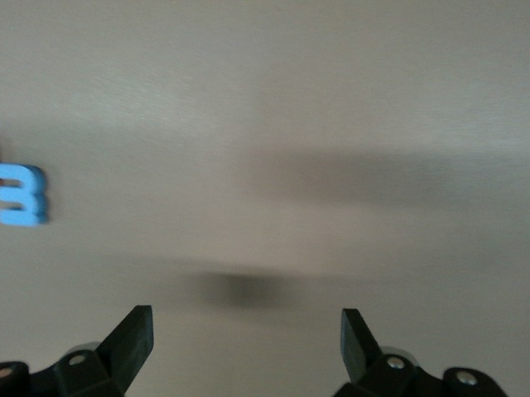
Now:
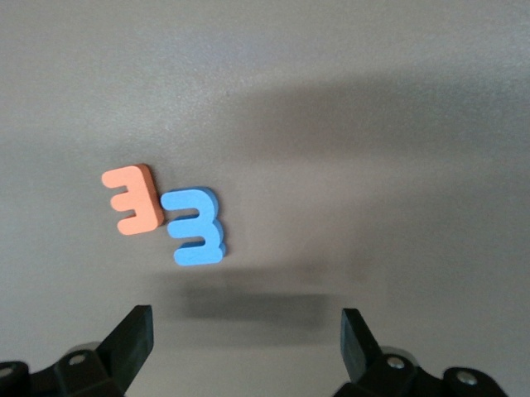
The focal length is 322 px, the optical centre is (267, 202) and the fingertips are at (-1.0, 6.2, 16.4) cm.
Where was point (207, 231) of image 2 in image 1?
[26, 200]
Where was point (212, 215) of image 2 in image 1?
[34, 189]
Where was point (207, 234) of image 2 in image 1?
[26, 202]
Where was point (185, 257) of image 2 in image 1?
[6, 217]
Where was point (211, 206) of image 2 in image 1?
[34, 182]
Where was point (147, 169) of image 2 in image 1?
out of view
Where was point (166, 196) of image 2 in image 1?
[1, 166]
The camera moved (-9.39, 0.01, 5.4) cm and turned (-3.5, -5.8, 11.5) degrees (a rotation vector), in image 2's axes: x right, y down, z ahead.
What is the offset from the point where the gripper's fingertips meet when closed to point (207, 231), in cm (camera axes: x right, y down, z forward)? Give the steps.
Match in image 1: (26, 200)
Lens distortion: small
With the camera's turn undone = (26, 200) rotated by (3.5, 5.8, -11.5) degrees = (76, 223)
Disparity in x = 76 − 207 = -131 px
Pixels from centre = 76 − 267 = -191 px
Depth = (focal length × move right − pixels from centre × move ahead) ÷ disparity = (322 × (-9.39) − (-191) × 5.4) ÷ (-131) = (-3023.58 − (-1031.4)) ÷ (-131) = -1992.18 ÷ (-131) = 15.2 cm
Right of the camera = (x − centre x) × depth ÷ focal length = (207 − 267) × 15.2 ÷ 322 = -2.8 cm
Down from the camera = (y − centre y) × depth ÷ focal length = (231 − 202) × 15.2 ÷ 322 = 1.4 cm
From the fingertips = (right, down, depth) − fingertips = (-2.8, 1.4, 15.2) − (-1.0, 6.2, 16.4) = (-1.8, -4.8, -1.2) cm
Would closing now pinch that exact spot? no
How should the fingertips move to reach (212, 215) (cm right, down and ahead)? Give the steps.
Match in image 1: (34, 189)
Lens distortion: small
With the camera's turn undone = (34, 189) rotated by (3.5, 5.8, -11.5) degrees = (80, 212)
Disparity in x = 80 − 212 = -132 px
Pixels from centre = 80 − 267 = -187 px
Depth = (focal length × move right − pixels from centre × move ahead) ÷ disparity = (322 × (-9.39) − (-187) × 5.4) ÷ (-132) = (-3023.58 − (-1009.8)) ÷ (-132) = -2013.78 ÷ (-132) = 15.3 cm
Right of the camera = (x − centre x) × depth ÷ focal length = (212 − 267) × 15.3 ÷ 322 = -2.6 cm
Down from the camera = (y − centre y) × depth ÷ focal length = (215 − 202) × 15.3 ÷ 322 = 0.6 cm
From the fingertips = (right, down, depth) − fingertips = (-2.6, 0.6, 15.3) − (-1.0, 6.2, 16.4) = (-1.6, -5.6, -1.1) cm
Would closing now pinch that exact spot? no
